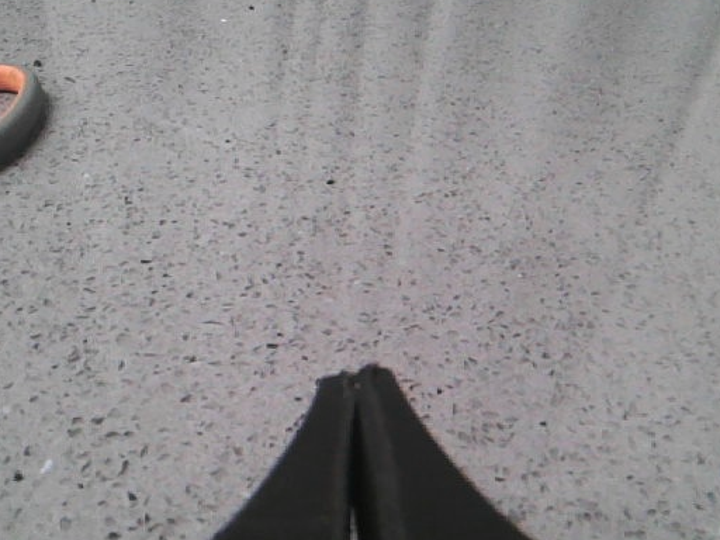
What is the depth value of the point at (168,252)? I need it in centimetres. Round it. Looks like 21 centimetres.
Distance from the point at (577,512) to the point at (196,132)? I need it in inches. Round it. Straight line: 7 inches.
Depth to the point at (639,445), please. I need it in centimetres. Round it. The point at (639,445) sits about 17 centimetres away.
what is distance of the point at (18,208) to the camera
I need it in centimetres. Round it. Roughly 22 centimetres from the viewpoint.
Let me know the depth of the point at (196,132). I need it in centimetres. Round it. It's roughly 26 centimetres from the lens.
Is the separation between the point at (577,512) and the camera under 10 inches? Yes.
